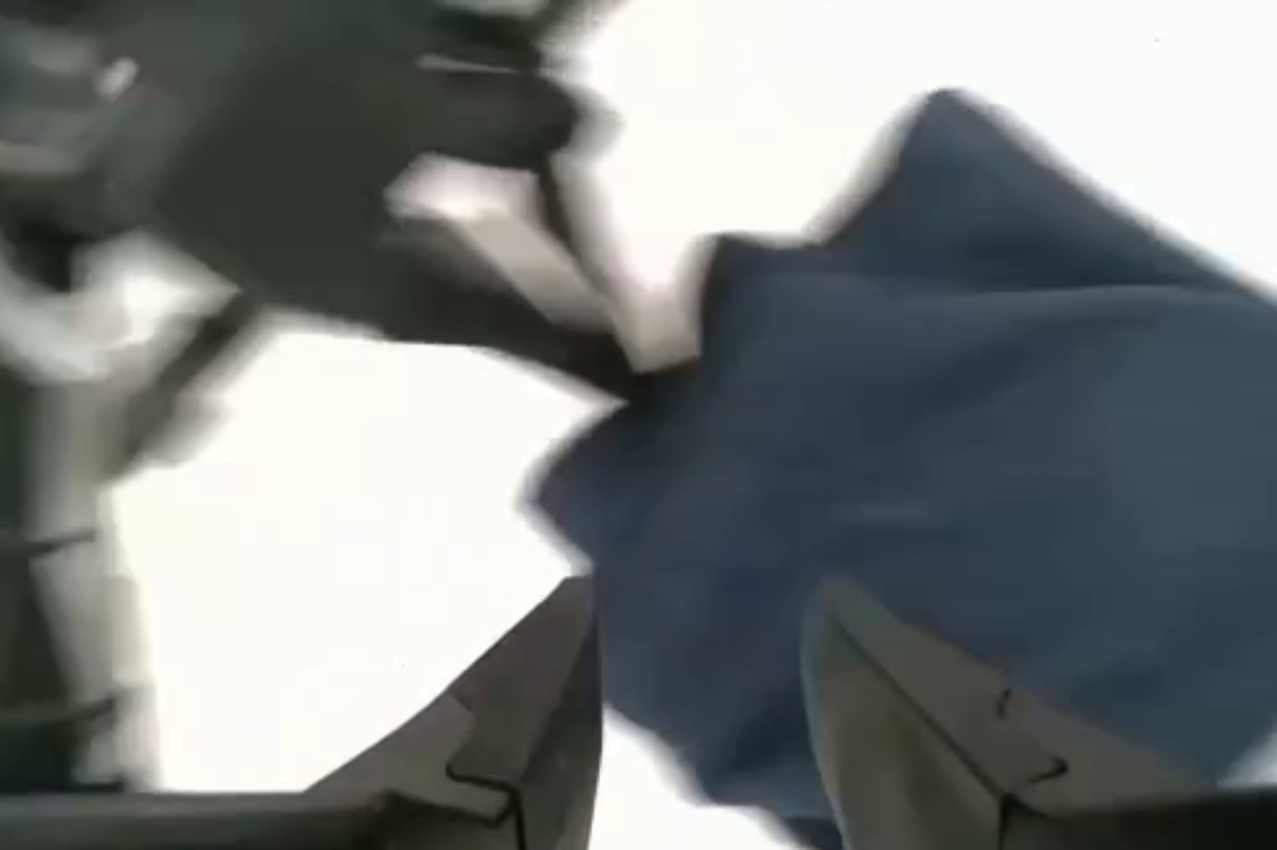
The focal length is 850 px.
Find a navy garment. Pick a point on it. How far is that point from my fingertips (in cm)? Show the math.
Where the fingertips would meet: pixel (697, 617), depth ~ 10.9 cm
Navy garment: pixel (996, 418), depth ~ 20.5 cm
Forward = object depth - fingertip depth = 20.5 - 10.9 = 9.6 cm
Right of the fingertips ~ 8.3 cm
Down from the fingertips ~ -3.2 cm
Straight-line distance = sqrt(forward**2 + right**2 + down**2) = sqrt(9.6**2 + 8.3**2 + (-3.2)**2) = 13.1 cm
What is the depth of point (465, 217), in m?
0.170
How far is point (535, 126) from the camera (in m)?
0.177
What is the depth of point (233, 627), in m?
0.384
